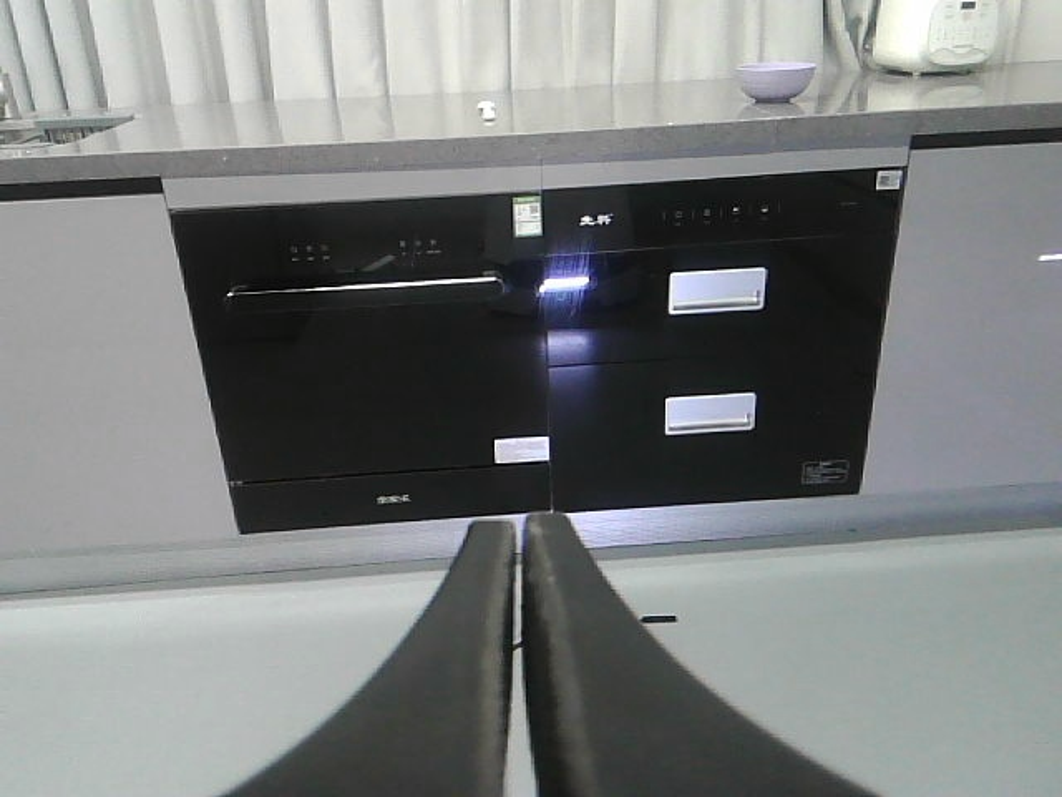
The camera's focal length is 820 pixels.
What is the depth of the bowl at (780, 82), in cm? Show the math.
True size ≈ 11.1 cm
Opposite edges: (739, 82), (808, 82)
Size in pixels = 808 - 739 = 69 px
Distance = focal length * true size / size in pixels = 820 * 11.1 / 69 = 131.9 cm
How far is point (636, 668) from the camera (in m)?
0.078
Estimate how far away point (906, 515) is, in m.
1.613
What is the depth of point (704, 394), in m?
1.470
